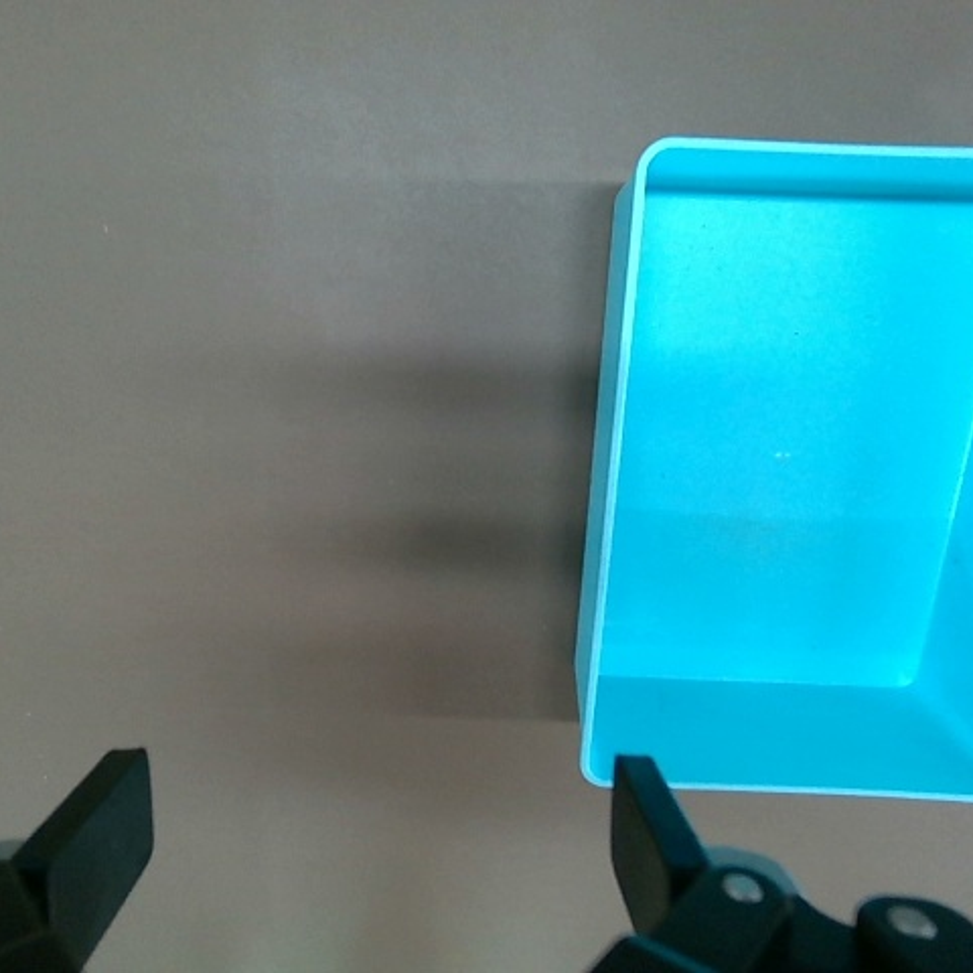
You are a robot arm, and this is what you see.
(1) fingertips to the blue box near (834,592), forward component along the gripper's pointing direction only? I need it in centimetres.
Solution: 32.2 cm
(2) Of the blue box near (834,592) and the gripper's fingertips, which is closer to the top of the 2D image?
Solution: the blue box near (834,592)
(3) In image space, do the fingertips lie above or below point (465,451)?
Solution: below
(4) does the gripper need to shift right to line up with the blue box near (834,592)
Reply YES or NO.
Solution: YES
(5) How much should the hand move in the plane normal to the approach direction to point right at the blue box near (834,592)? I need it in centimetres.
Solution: 26.2 cm right; 4.3 cm down
